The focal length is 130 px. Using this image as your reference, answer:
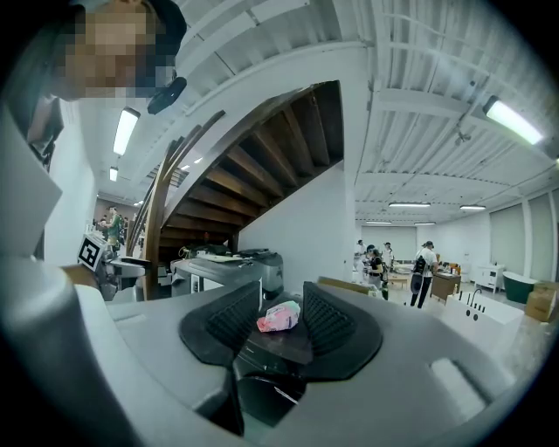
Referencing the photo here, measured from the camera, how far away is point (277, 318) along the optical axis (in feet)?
1.734

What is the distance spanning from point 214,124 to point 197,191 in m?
0.671

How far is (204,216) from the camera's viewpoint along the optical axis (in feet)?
4.938

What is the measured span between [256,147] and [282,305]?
122.8cm

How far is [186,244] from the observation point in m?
1.758

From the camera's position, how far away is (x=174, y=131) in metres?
1.094

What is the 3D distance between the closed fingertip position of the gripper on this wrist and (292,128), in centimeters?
123.1

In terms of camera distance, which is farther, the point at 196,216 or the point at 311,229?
the point at 311,229

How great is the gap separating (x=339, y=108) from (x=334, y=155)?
0.801 meters

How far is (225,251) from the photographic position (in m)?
1.916

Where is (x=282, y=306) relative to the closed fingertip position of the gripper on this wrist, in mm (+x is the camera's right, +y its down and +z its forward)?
(17, 418, 530)

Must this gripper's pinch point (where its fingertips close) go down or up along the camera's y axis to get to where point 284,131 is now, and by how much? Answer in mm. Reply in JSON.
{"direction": "up", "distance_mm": 830}

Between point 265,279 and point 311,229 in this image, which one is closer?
point 265,279

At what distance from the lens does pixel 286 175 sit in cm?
158.9

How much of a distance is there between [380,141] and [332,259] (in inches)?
67.17

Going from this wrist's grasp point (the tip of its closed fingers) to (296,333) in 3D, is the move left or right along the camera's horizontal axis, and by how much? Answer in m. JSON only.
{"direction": "right", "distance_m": 0.085}

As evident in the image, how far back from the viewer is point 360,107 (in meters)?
0.773

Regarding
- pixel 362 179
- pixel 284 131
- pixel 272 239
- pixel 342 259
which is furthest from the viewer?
pixel 362 179

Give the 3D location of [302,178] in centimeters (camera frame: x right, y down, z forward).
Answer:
(32.6, -61.2, 190.1)

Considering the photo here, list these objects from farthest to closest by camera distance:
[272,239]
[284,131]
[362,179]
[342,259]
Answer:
[362,179], [272,239], [342,259], [284,131]

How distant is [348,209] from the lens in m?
1.750

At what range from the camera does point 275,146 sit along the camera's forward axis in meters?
1.197

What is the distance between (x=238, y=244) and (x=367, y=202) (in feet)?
12.152

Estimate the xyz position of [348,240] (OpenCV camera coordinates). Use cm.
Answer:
(99.2, 30.4, 178.5)

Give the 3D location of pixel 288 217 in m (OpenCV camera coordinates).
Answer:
(0.119, -0.027, 1.955)

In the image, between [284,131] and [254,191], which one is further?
[254,191]

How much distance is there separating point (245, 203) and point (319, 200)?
1053mm
